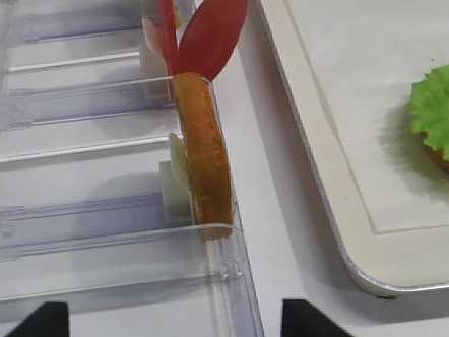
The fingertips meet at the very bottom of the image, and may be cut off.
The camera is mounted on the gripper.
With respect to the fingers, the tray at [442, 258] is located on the right.
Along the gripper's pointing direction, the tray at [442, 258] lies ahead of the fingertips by seventeen centimetres.
